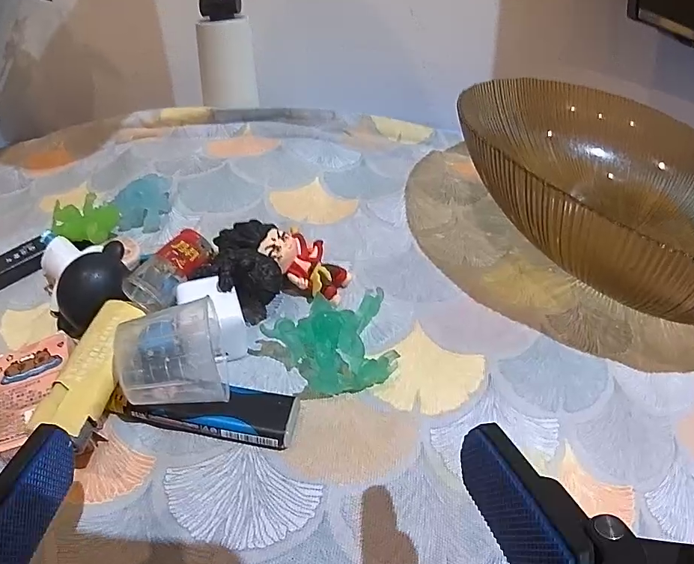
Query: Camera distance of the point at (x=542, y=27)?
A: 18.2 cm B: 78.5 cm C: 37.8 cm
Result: C: 37.8 cm
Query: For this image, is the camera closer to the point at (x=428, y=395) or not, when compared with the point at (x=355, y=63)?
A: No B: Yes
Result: B: Yes
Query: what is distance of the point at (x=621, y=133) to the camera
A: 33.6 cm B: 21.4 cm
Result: A: 33.6 cm
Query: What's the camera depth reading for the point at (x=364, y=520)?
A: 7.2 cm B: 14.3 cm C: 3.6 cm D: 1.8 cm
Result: B: 14.3 cm
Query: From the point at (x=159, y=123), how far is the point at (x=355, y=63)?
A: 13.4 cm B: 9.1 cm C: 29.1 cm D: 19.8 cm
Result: D: 19.8 cm
